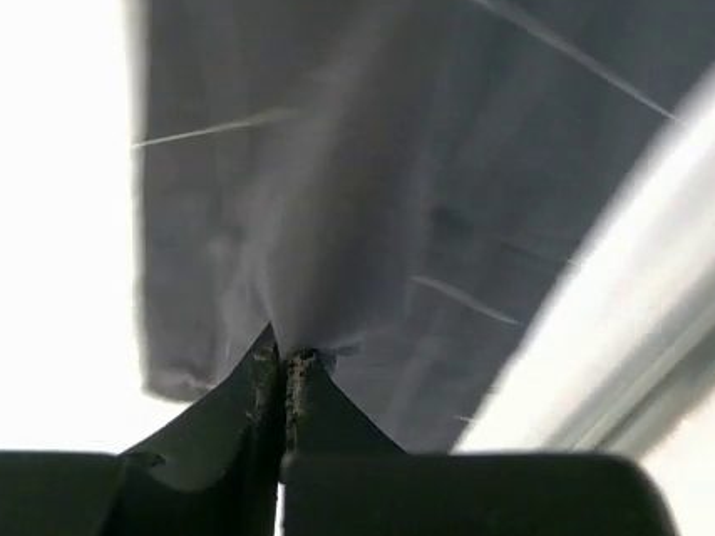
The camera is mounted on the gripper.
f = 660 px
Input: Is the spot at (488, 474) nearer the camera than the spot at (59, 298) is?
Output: yes
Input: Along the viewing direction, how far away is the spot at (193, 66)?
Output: ~241 mm
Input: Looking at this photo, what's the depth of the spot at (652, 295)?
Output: ~321 mm
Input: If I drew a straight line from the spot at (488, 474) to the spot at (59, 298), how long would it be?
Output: ~294 mm
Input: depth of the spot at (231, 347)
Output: ~298 mm
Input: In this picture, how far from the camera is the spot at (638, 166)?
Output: ~287 mm
